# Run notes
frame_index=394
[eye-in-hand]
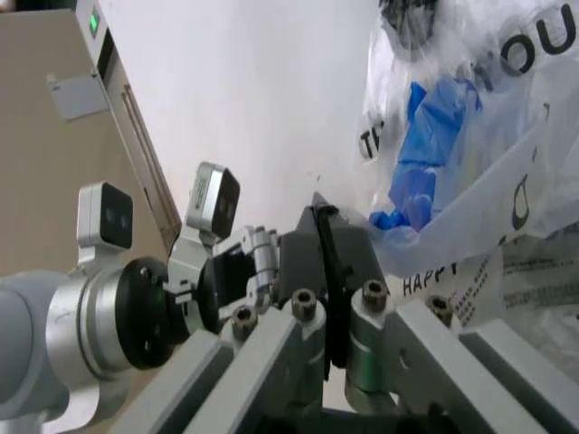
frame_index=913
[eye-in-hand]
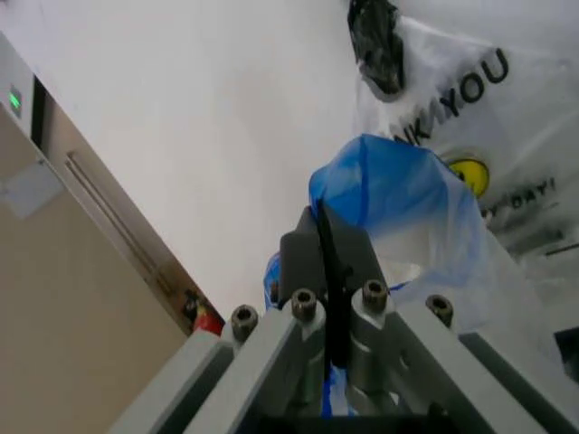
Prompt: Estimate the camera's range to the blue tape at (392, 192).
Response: 14.7 cm

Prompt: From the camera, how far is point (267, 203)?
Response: 68.3 cm

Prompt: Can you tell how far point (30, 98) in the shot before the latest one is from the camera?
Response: 167.6 cm

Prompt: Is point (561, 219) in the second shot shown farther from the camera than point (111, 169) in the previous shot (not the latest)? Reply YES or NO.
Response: NO

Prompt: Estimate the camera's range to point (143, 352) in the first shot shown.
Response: 21.7 cm

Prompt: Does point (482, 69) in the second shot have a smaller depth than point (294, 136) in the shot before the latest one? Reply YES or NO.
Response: YES

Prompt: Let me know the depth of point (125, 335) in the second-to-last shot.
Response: 21.2 cm

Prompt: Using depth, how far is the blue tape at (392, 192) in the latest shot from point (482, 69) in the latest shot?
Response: 33.0 cm

